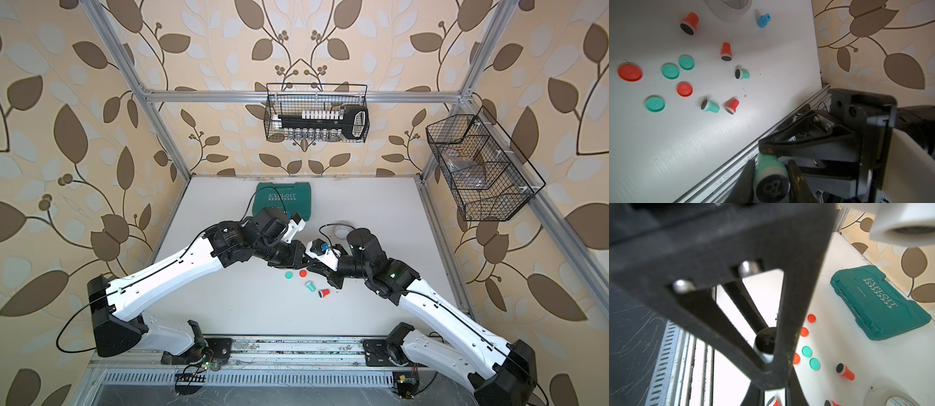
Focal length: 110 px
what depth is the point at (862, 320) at ~33.9 centimeters
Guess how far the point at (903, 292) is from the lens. ~47.1 centimeters
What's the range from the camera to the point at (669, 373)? ~27.2 centimeters
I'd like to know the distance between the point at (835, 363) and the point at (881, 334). ~14.3 centimeters
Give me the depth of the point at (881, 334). ~30.1 centimeters
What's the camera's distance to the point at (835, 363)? ~29.8 centimeters
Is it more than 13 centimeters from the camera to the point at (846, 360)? yes
